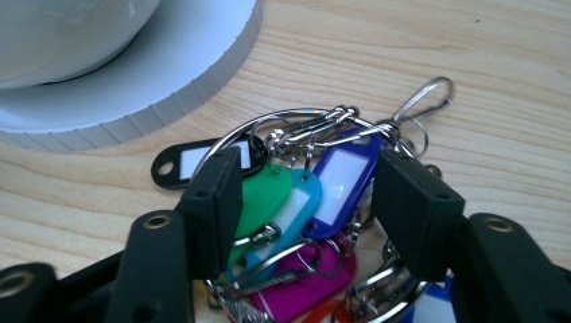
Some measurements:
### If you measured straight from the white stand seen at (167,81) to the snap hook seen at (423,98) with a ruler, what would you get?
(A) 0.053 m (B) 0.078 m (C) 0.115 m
C

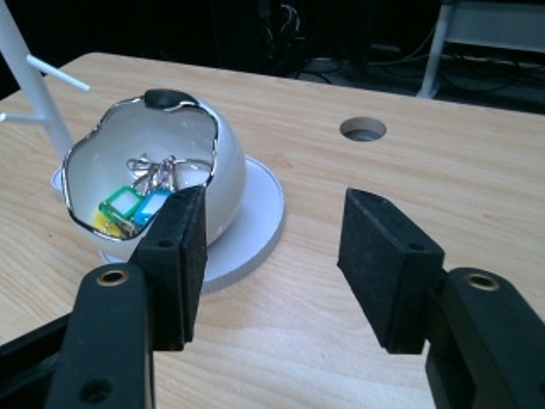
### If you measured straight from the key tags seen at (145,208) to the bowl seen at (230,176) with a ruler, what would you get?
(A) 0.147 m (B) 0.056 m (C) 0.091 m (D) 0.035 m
C

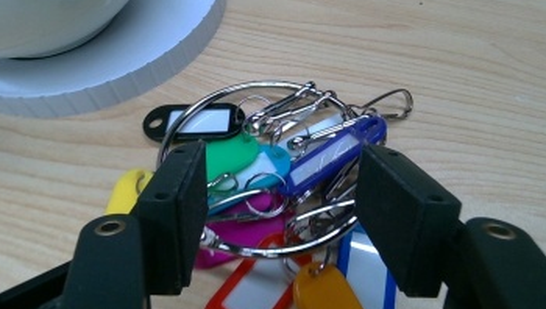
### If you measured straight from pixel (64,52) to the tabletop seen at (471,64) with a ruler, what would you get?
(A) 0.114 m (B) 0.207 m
B

